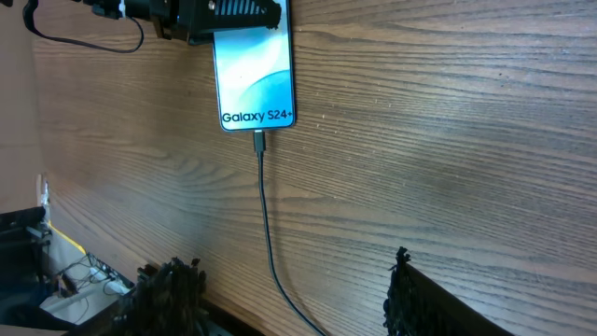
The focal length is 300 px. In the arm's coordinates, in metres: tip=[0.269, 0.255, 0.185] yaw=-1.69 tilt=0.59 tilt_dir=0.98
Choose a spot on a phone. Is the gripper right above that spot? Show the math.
Phone: at (252, 49)
Going straight down, the gripper lands at: (414, 174)
Offset right in the picture: about -0.159 m
Offset up in the picture: about 0.114 m
Picture right, in the arm's axes = (cos(yaw), sin(yaw)) = (cos(-1.69), sin(-1.69)) = (-0.119, -0.993)
Picture up, in the arm's axes = (-sin(yaw), cos(yaw)) = (0.993, -0.119)
Move = offset right * picture right + offset up * picture up = -0.159 * (-0.119, -0.993) + 0.114 * (0.993, -0.119) = (0.132, 0.144) m
Goal = tip + move = (0.269, 0.255) + (0.132, 0.144) = (0.401, 0.399) m
Length of the move = sqrt(0.132^2 + 0.144^2) = 0.195 m
Lined up (within 0.02 m)? 0.195 >= 0.02, so no
